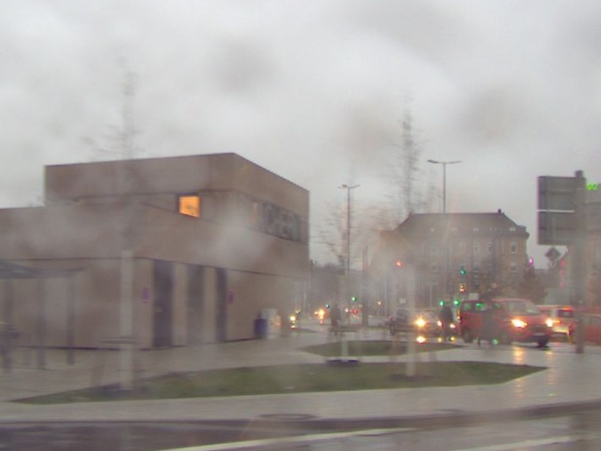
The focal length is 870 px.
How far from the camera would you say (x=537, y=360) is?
23.4 meters

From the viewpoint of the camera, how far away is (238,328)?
122 feet

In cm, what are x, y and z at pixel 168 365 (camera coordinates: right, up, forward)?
(-331, -338, 2166)

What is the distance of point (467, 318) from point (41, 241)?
70.5 ft

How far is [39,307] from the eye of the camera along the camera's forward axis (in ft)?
91.4

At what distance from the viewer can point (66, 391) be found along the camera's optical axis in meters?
14.9

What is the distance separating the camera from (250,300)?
3911 cm

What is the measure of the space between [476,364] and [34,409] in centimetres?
1284

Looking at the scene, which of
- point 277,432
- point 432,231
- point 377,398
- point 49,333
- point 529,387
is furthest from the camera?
point 49,333

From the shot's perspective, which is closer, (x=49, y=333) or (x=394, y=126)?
(x=394, y=126)

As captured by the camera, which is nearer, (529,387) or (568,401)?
(568,401)

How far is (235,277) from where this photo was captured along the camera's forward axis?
36.9 metres

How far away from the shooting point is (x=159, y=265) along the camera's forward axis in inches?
1177

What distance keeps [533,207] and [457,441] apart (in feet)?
81.8

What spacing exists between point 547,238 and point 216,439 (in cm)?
2564

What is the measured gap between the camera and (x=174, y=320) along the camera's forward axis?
30.2m

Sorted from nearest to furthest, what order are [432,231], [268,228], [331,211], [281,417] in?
[281,417]
[432,231]
[331,211]
[268,228]

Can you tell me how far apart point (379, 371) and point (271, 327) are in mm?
20989

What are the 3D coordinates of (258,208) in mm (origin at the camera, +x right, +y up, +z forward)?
(-1965, 747, 40406)

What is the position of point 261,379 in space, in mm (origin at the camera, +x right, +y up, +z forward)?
(-845, -3175, 18787)

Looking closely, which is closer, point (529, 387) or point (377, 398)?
point (377, 398)

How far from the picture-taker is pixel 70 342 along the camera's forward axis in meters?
27.5

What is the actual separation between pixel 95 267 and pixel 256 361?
7.05m
